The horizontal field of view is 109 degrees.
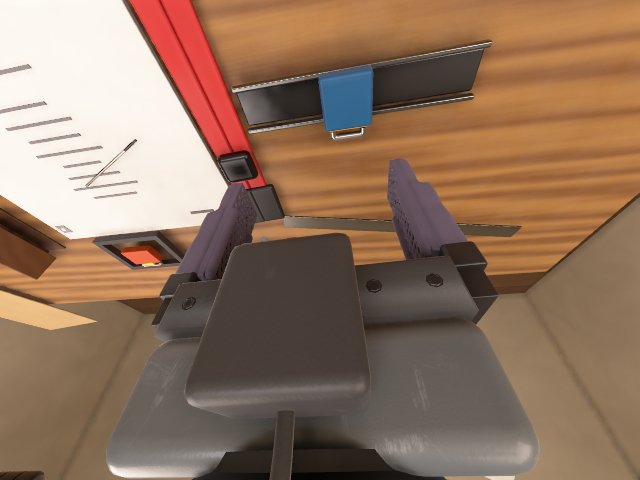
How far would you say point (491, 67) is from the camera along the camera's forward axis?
0.914 ft

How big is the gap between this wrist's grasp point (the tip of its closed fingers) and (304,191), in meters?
0.281

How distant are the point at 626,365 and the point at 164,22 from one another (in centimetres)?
278.8

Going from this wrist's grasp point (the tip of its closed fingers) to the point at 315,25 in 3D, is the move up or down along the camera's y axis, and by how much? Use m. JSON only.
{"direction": "up", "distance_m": 0.203}

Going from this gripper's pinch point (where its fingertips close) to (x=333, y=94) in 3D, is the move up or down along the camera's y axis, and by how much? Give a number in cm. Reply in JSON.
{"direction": "up", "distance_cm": 13.2}

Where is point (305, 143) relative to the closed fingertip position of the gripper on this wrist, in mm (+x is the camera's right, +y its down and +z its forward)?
(-21, -117, 201)

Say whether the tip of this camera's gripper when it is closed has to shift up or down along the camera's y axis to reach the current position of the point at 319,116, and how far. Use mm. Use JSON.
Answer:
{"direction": "up", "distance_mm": 143}

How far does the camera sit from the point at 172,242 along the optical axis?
0.552 meters

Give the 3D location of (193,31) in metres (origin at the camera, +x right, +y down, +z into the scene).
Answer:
(-0.139, -0.229, 0.248)

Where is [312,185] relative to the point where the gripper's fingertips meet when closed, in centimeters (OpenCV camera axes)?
(-1.2, -6.6, 26.3)

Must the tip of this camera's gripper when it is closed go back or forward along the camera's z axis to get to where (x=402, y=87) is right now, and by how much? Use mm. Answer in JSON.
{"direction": "forward", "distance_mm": 131}

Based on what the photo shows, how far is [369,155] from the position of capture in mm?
370

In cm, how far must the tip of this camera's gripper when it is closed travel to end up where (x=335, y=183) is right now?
27.0

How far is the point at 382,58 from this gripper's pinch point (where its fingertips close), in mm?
232

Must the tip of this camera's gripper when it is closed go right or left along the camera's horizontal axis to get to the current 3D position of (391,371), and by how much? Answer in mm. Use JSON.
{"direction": "right", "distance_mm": 18}

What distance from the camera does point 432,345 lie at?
54mm

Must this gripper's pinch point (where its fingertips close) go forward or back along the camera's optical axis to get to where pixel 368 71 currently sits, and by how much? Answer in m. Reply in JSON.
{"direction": "forward", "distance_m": 0.088}

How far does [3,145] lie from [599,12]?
2.644ft

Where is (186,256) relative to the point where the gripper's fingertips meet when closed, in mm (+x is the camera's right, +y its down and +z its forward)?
(-61, 42, -48)

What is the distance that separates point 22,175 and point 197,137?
34.3 cm
